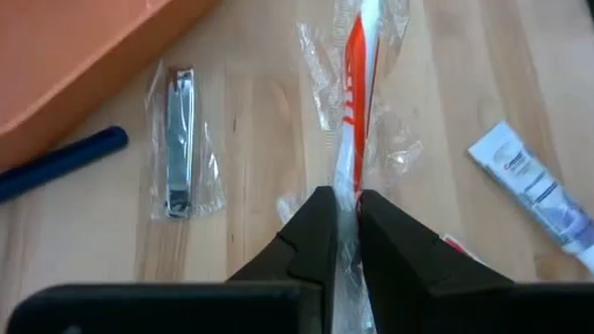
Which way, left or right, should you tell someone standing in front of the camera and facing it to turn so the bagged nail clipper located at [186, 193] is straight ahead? right
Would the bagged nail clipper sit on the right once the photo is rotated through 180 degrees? yes
